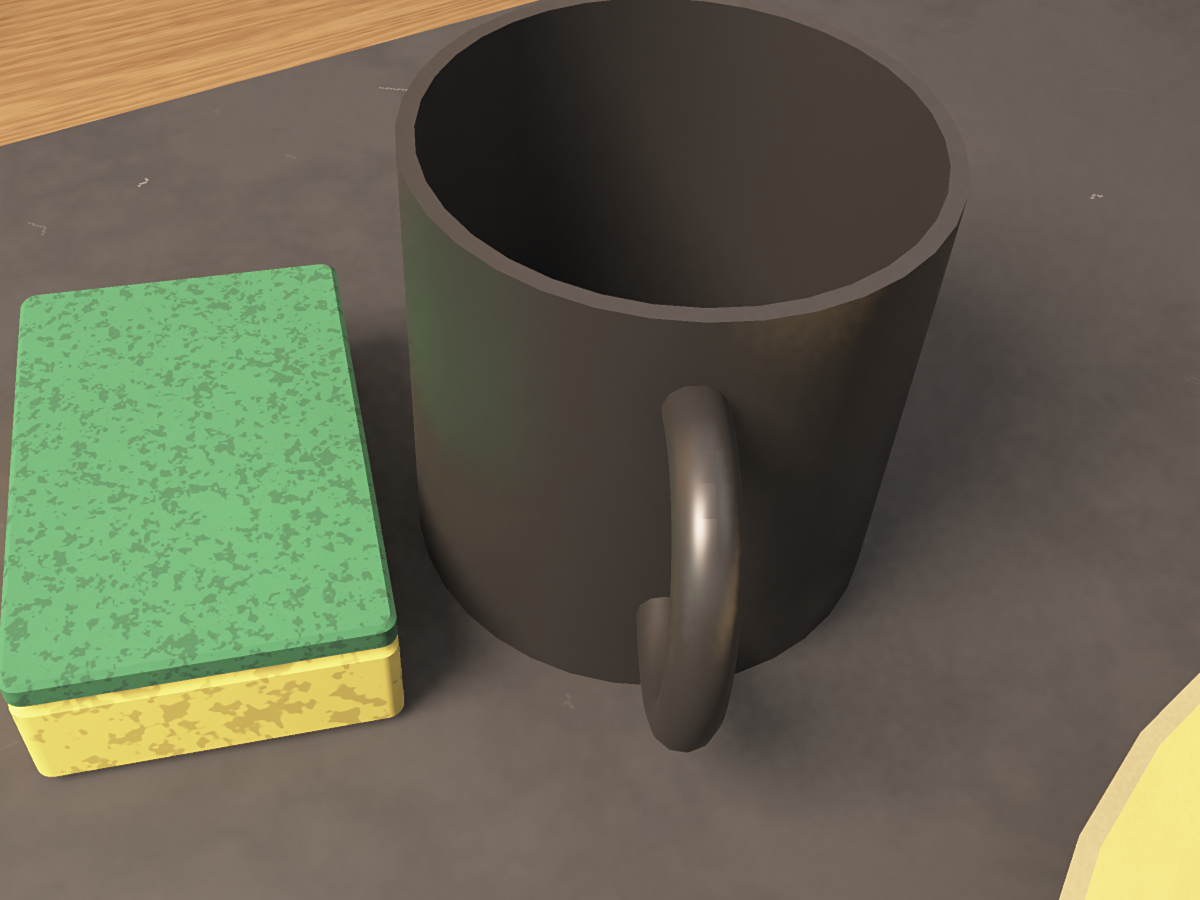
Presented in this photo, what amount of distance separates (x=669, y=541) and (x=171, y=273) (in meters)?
0.162

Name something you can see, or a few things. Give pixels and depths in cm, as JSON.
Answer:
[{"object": "mug", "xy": [592, 385], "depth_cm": 19.8}]

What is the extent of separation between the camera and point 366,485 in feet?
0.798

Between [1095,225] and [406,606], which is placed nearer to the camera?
[406,606]

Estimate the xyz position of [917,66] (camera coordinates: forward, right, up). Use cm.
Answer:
(40.5, 9.4, 11.3)

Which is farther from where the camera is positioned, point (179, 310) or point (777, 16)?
point (179, 310)

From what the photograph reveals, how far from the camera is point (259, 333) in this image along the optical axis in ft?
0.882

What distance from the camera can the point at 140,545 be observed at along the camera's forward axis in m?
0.231

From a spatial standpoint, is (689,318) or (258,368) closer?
(689,318)

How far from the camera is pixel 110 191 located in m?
0.343

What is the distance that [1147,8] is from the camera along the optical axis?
17.17 inches

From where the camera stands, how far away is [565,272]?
288mm

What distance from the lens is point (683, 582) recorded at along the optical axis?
0.596 ft

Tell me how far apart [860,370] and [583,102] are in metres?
0.087

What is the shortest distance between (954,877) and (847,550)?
0.193ft

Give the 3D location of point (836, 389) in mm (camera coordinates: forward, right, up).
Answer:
(205, 35, 9)

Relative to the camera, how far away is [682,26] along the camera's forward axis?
251 mm

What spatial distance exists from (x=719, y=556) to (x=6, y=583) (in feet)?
0.400
